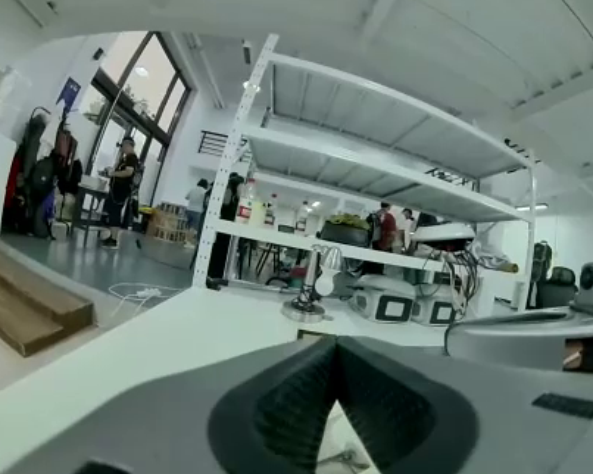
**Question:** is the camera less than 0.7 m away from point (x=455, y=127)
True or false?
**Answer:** false

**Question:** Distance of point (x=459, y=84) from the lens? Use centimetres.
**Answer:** 152.5 cm

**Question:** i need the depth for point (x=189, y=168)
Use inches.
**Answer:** 253.6 in

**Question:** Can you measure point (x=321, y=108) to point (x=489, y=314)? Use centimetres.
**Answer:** 212.6 cm

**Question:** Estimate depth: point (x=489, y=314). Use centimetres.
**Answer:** 142.7 cm

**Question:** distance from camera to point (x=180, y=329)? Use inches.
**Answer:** 19.0 in

